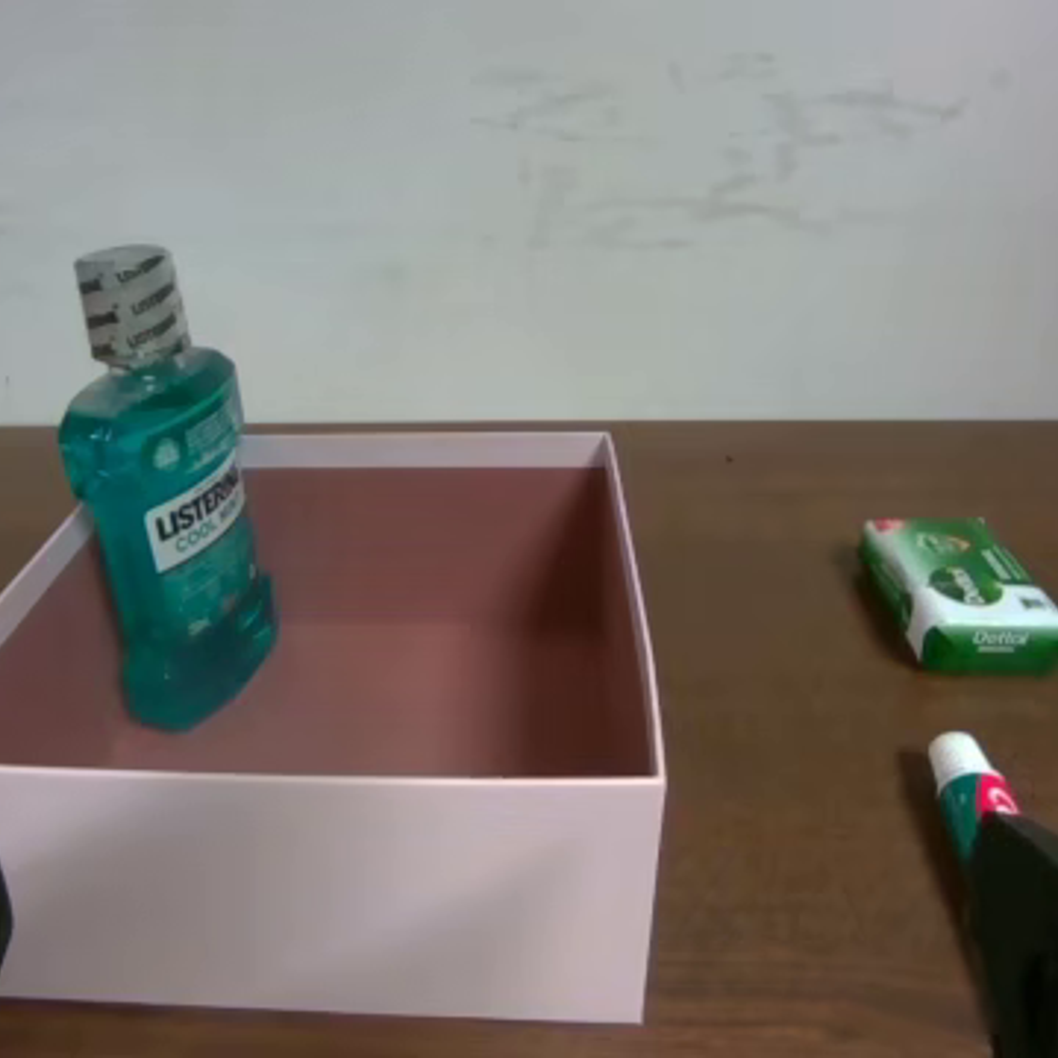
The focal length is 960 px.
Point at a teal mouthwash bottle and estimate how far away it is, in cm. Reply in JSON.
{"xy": [154, 421], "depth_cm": 31.3}
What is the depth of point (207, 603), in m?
0.357
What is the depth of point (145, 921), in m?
0.246
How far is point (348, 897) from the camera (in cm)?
23.4
